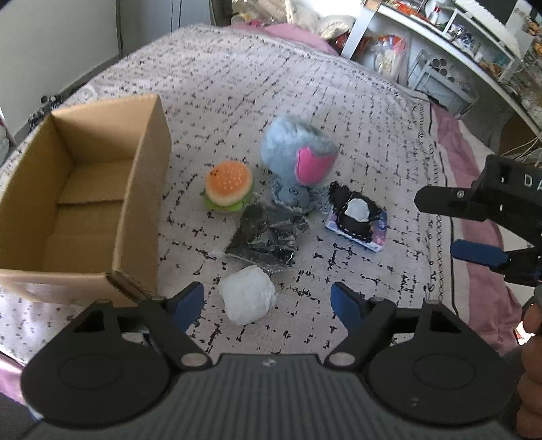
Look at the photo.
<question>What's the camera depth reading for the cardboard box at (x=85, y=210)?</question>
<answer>The cardboard box at (x=85, y=210) sits about 23.3 centimetres away.</answer>
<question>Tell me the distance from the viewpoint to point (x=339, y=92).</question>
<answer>Approximately 44.1 centimetres.</answer>
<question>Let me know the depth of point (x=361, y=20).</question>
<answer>About 51.5 centimetres.</answer>
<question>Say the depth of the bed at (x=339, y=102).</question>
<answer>41.3 centimetres or so.</answer>
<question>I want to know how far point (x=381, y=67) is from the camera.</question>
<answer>That's 78.9 centimetres.</answer>
